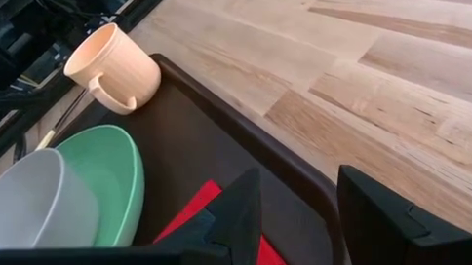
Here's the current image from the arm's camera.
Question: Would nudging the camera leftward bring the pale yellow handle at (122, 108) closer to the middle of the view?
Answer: yes

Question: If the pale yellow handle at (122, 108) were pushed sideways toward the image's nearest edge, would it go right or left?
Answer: left

